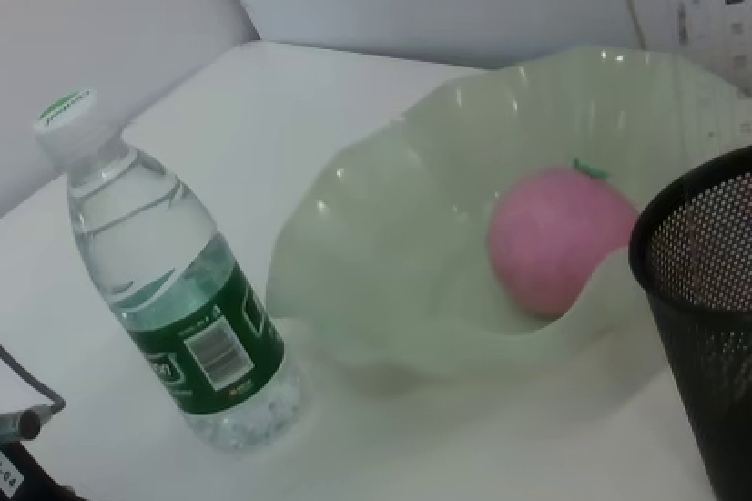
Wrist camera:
Compute the real length of the bottle at 157,257. Answer in a sentence.
Answer: The length of the bottle at 157,257 is about 180 mm.
Edge to edge, how wide is the bottle at 157,257? Answer in a sentence.
Answer: The true width of the bottle at 157,257 is 57 mm.
How far away does the bottle at 157,257 sit from the point where this was shot? Answer in a sentence.
Answer: The bottle at 157,257 appears at a camera distance of 463 mm.
